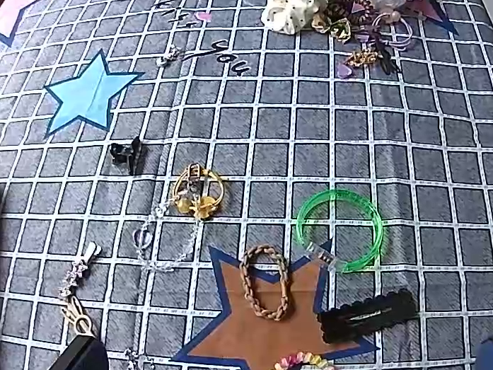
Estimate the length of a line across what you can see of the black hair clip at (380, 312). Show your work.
Actual size ≈ 8.3 cm
Opposite edges: (321, 329), (415, 303)
Size in pixels = √((415 − 321)² + (329 − 303)²) = 98 px
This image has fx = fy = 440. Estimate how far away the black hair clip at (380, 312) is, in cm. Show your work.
Depth = focal length × actual size / size in pixels = 440 × 8.3 / 98 = 37.3 cm
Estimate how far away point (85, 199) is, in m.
0.406
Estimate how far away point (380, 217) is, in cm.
39.6
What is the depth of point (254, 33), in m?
0.500
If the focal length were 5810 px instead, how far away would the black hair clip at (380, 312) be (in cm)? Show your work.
Depth = focal length × actual size / size in pixels = 5810 × 8.3 / 98 = 492.1 cm
